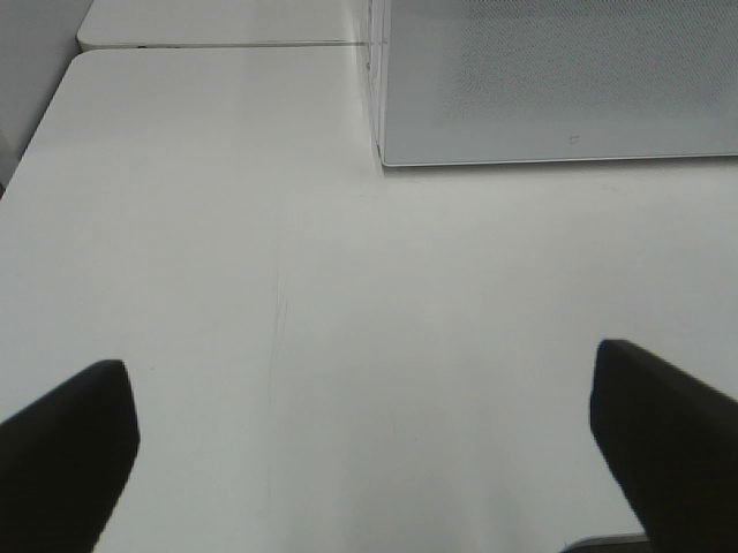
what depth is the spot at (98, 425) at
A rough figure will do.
0.11 m.
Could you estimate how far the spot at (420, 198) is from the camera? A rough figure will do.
0.50 m.
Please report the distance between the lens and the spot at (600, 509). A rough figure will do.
0.33 m.
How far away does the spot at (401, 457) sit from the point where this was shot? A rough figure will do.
0.35 m.
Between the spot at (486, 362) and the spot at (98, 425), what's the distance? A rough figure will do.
0.32 m.
